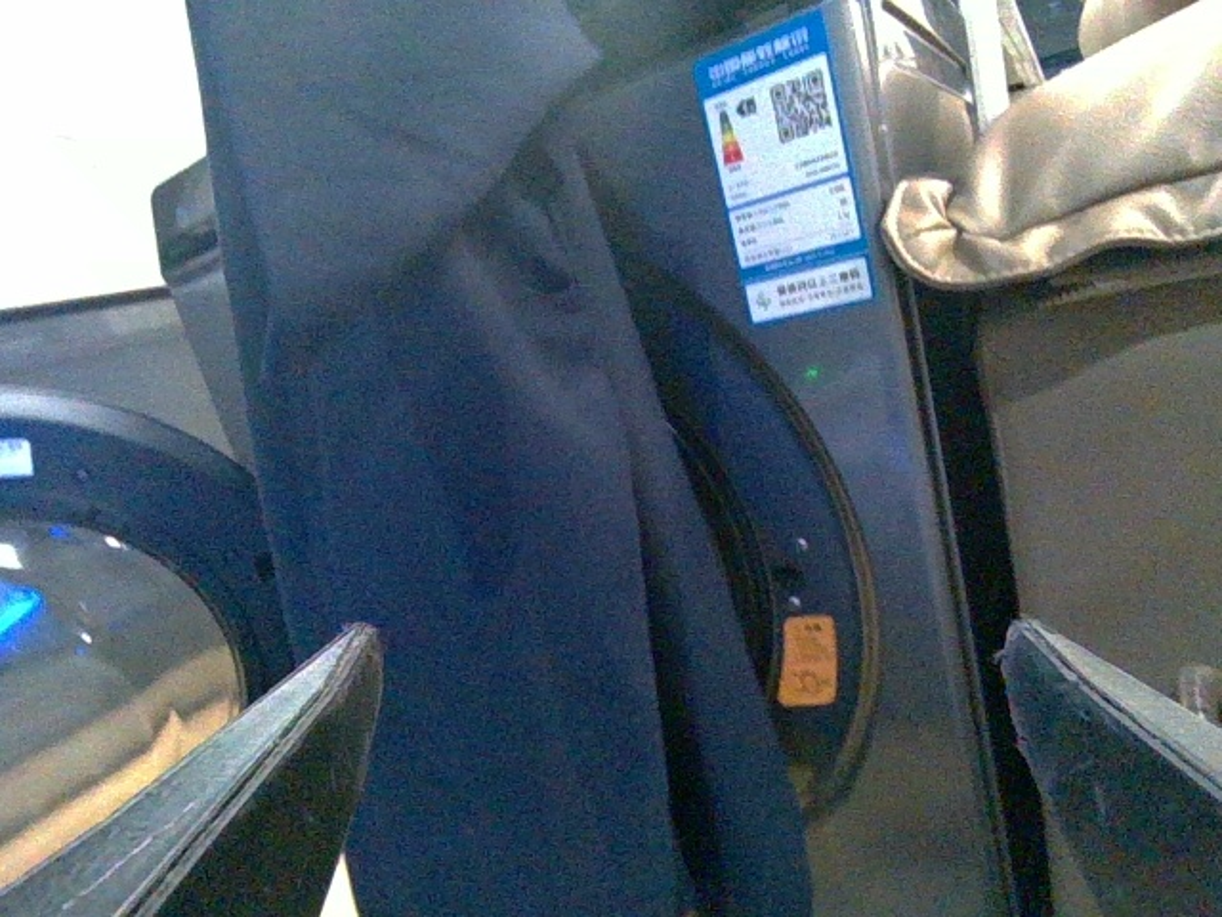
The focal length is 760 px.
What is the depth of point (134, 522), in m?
0.546
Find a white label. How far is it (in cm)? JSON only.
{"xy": [833, 285], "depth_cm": 36.2}
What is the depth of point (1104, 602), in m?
0.375
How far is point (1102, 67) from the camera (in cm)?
33.4
